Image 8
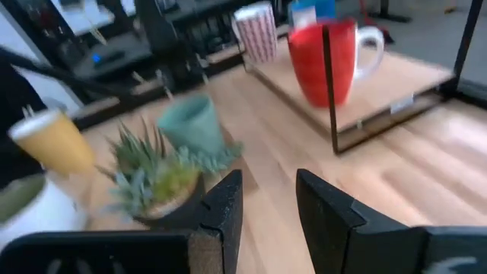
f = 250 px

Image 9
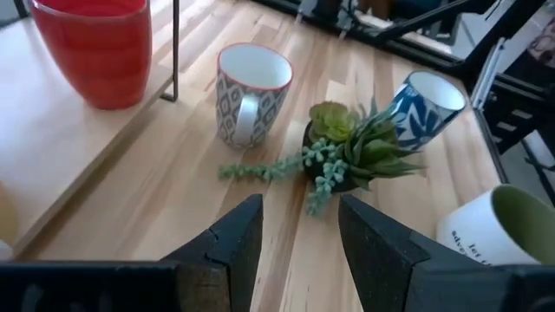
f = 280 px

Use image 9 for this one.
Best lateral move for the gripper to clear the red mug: right.
